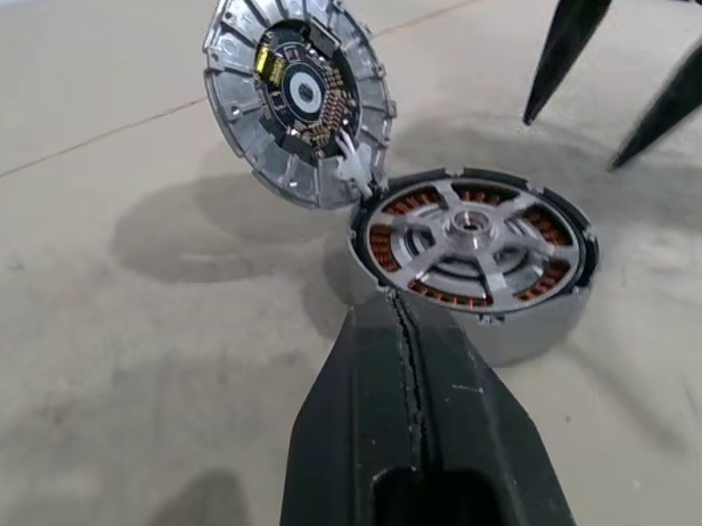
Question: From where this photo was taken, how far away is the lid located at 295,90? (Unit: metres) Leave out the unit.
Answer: 0.189

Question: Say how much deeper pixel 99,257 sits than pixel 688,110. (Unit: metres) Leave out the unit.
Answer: 0.054

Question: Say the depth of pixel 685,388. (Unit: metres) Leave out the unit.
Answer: 0.179

